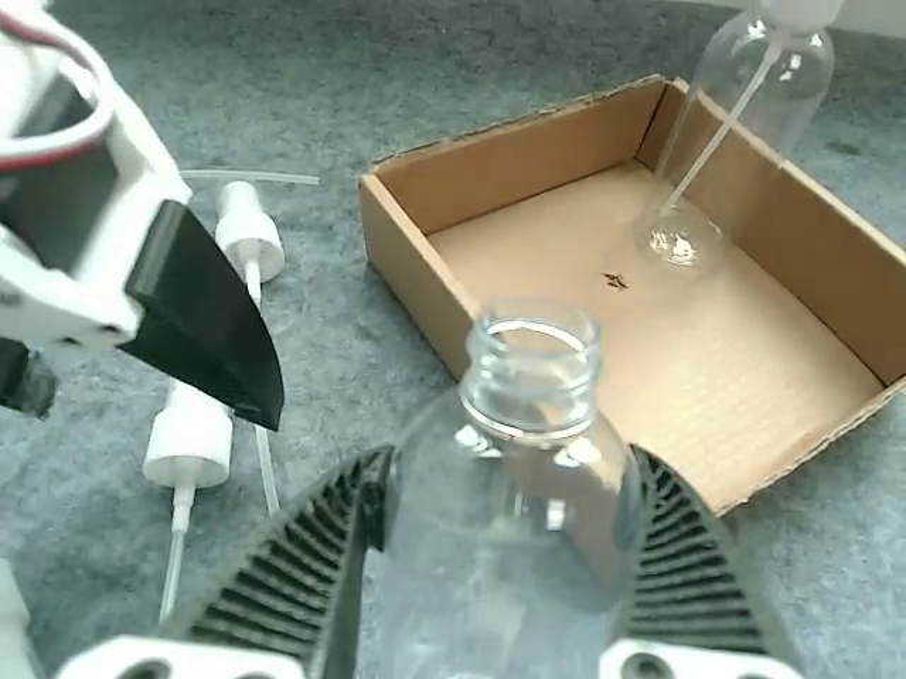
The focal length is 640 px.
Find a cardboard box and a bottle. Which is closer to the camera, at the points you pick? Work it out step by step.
Cardboard box: pixel (738, 374), depth ~ 24.2 cm
Bottle: pixel (514, 494), depth ~ 10.0 cm
Compare the depths: 10.0 < 24.2
Closer: bottle
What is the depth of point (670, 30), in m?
0.40
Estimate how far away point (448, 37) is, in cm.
36.6
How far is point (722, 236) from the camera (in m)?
0.26
